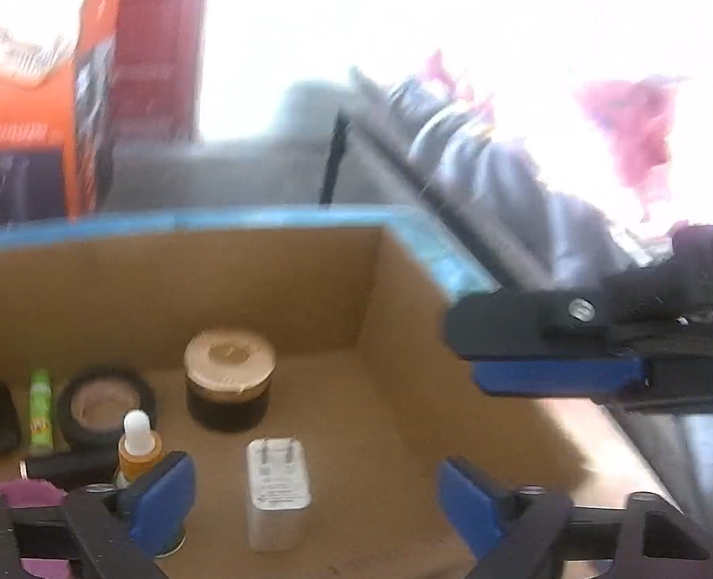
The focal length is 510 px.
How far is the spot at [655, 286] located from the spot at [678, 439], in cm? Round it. I get 38 centimeters.
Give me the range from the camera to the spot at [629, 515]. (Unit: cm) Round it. I'd say 8 centimeters.
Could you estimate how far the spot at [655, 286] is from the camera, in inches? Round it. 4 inches, roughly.
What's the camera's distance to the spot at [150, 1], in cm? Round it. Roughly 157 centimeters.
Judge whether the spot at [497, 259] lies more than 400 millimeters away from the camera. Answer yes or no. Yes
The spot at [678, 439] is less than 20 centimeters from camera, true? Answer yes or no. No
